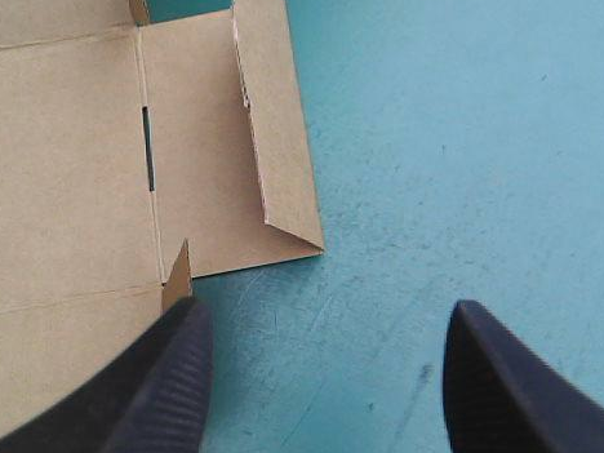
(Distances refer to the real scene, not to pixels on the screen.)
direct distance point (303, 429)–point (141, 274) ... 5.4 inches.
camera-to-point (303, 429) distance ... 15.2 inches.
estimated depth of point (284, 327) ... 15.8 inches.
